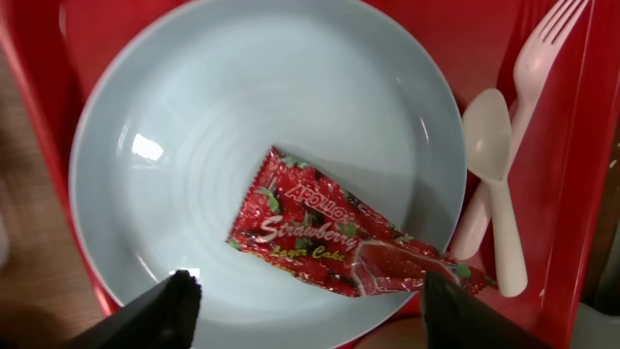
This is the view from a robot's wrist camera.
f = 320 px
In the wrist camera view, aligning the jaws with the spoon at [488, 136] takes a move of 9.8cm right and 1.7cm up.
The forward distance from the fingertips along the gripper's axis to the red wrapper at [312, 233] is 6.4cm.
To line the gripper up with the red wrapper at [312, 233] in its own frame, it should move 0.2cm right and 2.7cm down.
